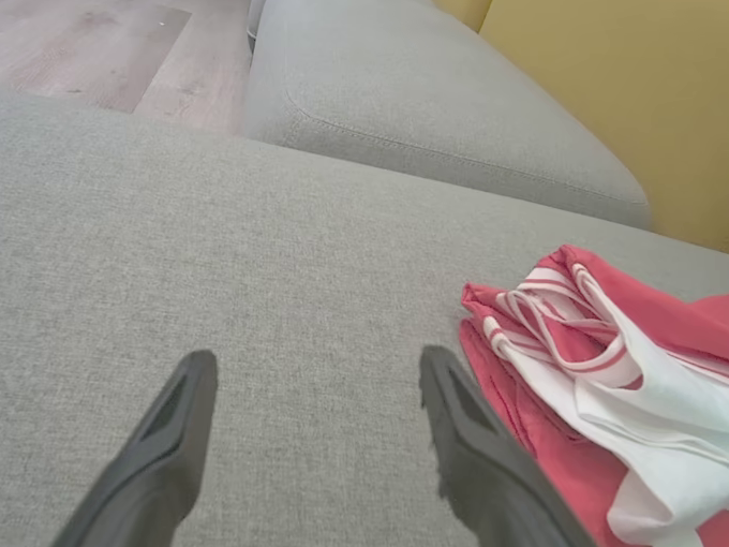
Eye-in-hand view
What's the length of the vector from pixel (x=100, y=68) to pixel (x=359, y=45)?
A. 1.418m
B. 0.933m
B
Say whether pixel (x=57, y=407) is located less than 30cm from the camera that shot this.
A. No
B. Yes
B
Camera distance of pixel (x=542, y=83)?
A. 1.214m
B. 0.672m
A
